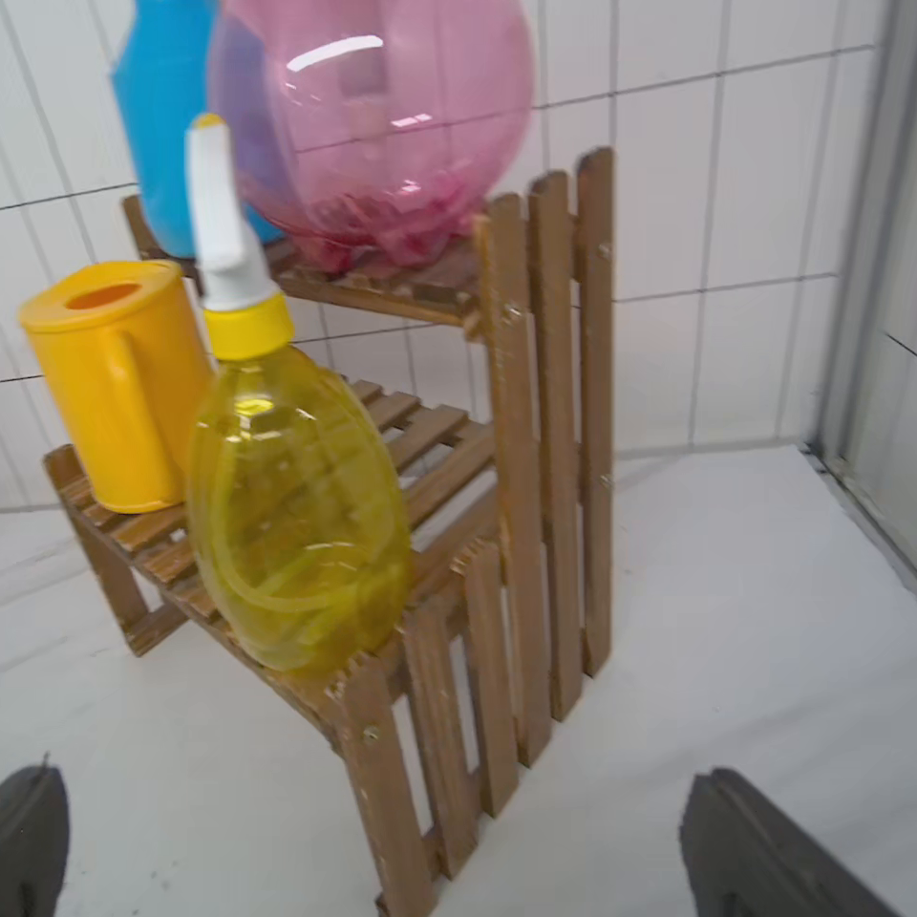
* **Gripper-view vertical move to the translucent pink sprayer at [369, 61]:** Up.
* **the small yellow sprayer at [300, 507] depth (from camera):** 9.5 inches.
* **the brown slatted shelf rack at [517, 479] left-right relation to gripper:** Right.
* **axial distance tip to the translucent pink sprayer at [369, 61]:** 8.4 inches.
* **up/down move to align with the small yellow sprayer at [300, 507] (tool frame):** Down: 1.7 inches.
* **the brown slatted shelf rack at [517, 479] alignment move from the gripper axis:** Right: 2.4 inches, then down: 2.2 inches.
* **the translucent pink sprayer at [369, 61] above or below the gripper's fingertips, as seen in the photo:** Above.
